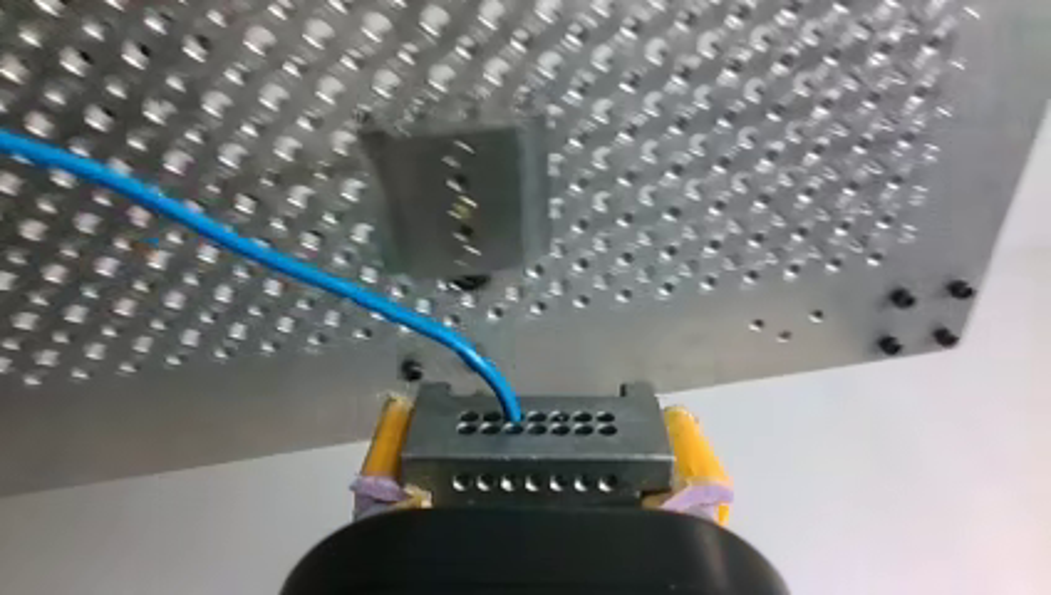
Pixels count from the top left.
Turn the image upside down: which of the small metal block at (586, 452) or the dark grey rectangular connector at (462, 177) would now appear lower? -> the dark grey rectangular connector
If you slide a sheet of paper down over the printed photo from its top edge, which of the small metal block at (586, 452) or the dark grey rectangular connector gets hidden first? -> the dark grey rectangular connector
